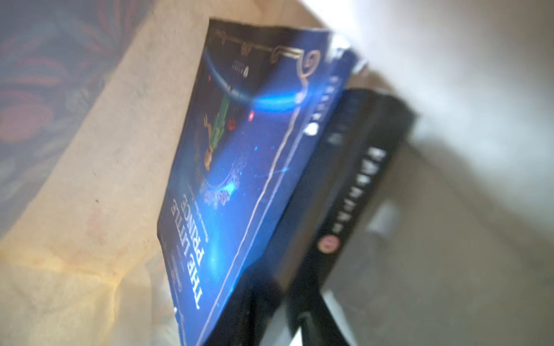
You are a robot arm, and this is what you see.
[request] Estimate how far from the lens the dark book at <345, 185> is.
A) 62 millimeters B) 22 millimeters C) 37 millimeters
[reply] A
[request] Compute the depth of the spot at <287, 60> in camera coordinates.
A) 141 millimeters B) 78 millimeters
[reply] B
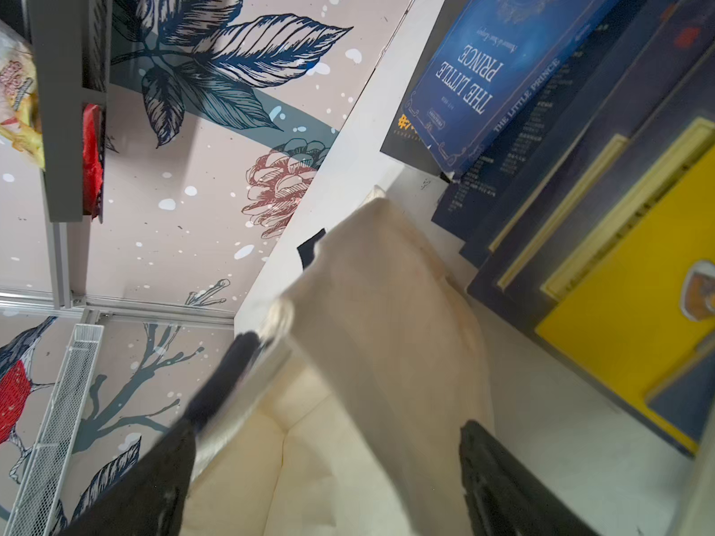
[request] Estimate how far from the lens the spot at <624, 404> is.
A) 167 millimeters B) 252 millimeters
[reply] A
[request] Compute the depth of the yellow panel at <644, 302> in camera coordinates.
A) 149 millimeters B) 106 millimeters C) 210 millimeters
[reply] A
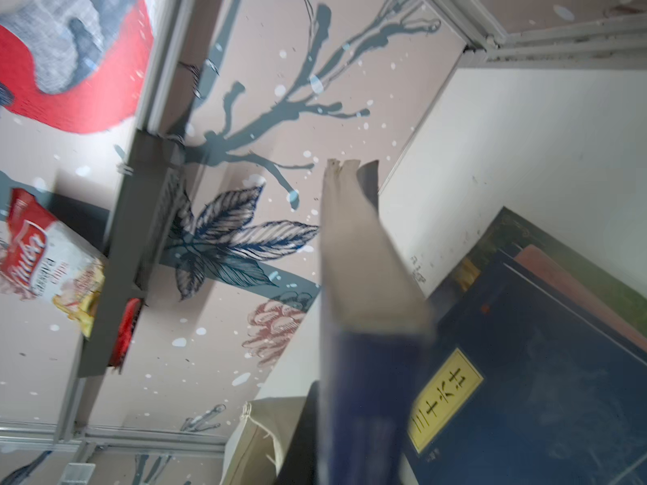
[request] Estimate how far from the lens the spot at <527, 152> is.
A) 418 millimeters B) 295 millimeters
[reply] B
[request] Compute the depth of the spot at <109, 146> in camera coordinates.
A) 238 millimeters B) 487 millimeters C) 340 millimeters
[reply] B
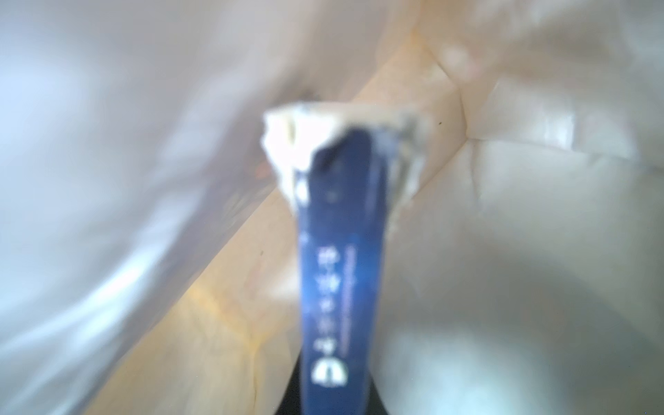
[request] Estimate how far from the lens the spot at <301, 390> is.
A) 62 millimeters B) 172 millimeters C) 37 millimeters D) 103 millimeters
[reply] A
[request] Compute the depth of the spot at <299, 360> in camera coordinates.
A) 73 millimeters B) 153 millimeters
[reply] A
